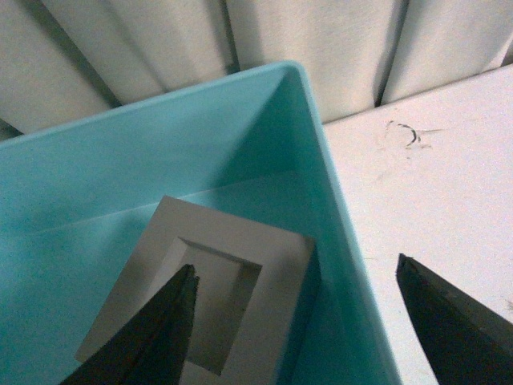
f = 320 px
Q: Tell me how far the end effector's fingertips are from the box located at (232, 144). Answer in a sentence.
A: The fingertips are 149 mm from the box located at (232, 144).
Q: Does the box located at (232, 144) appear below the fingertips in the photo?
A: No.
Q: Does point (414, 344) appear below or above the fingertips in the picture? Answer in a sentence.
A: Point (414, 344) appears below the fingertips in the picture.
